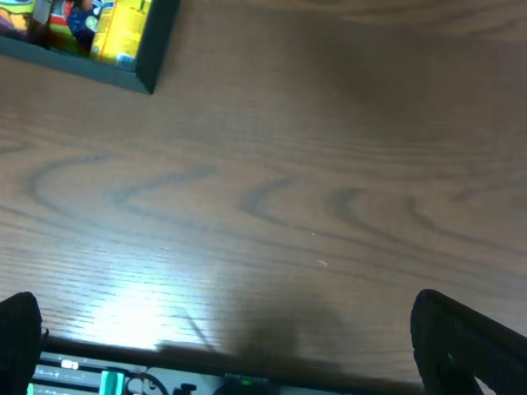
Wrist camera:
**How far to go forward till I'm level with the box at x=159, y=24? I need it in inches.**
12.8

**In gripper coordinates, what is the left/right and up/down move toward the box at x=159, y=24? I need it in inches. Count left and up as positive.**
(2.4, 2.3)

